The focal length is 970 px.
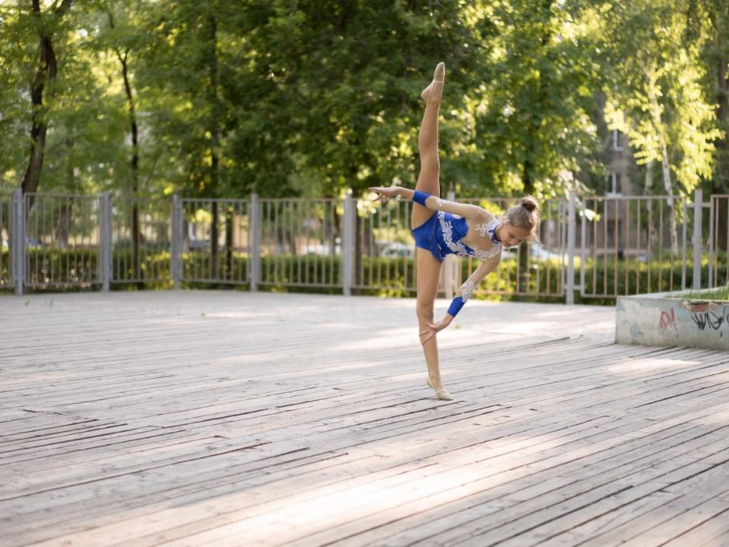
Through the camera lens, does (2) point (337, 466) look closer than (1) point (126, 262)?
Yes

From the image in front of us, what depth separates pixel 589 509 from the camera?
408cm

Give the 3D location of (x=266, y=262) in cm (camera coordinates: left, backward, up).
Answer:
(218, -2156, 25)

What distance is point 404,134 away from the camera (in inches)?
812

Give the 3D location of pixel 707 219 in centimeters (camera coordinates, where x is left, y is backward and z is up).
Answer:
(-720, -2025, 112)

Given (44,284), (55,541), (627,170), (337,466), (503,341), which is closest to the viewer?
(55,541)

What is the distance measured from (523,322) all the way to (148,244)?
10958 millimetres

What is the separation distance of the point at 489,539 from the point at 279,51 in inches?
778

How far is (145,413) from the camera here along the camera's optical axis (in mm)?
6249

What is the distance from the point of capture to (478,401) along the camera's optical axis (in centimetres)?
686

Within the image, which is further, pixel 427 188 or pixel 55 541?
pixel 427 188

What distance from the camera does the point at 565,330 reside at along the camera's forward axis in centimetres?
1267

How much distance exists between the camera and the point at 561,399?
7.01m

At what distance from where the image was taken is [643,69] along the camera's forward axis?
2611cm

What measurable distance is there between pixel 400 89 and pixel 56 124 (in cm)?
756

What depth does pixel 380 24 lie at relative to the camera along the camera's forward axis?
21608 millimetres

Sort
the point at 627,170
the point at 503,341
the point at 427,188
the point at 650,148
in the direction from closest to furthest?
1. the point at 427,188
2. the point at 503,341
3. the point at 650,148
4. the point at 627,170

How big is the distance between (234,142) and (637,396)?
660 inches

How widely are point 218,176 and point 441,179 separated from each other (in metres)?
5.59

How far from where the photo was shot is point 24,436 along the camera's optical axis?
18.0 feet

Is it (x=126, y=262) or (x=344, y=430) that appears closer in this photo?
(x=344, y=430)

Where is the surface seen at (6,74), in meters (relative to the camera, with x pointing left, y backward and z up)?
(7.65, -20.71, 4.25)

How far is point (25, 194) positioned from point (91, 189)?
5.87 m
